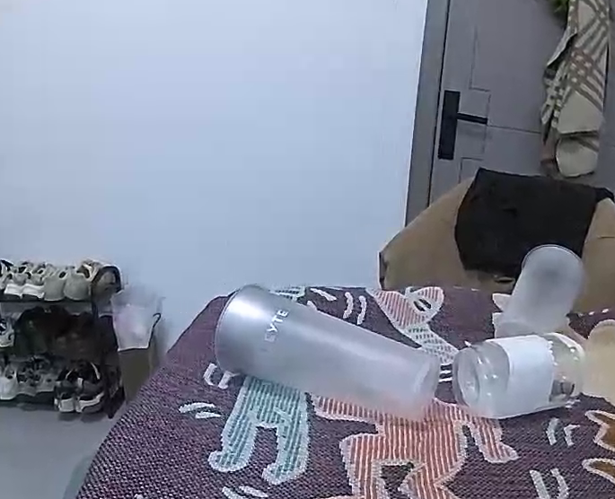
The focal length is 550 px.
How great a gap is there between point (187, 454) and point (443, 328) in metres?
0.362

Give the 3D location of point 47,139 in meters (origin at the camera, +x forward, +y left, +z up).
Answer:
(1.937, 1.012, 0.460)

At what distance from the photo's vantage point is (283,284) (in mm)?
1993

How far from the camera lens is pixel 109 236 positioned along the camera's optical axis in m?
1.999

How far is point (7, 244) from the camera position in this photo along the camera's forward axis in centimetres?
203.5

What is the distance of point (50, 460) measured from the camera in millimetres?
1618

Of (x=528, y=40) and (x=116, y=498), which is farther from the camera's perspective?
(x=528, y=40)

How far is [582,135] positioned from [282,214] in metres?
1.050

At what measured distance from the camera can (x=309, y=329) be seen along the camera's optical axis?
1.531 ft

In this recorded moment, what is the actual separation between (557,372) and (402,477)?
0.556 feet

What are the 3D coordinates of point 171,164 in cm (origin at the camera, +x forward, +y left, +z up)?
(193.0, 49.0, 31.3)

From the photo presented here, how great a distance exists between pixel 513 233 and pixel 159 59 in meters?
1.384

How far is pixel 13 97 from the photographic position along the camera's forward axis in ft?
6.259

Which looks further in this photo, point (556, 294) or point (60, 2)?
point (60, 2)

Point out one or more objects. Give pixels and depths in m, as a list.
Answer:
- chair (423,245): 1.220 m
- shoe rack (40,336): 1.866 m

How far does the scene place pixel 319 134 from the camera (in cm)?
187.3

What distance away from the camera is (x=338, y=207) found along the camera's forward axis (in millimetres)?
1921

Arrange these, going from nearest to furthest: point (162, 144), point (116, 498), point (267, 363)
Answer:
point (116, 498), point (267, 363), point (162, 144)
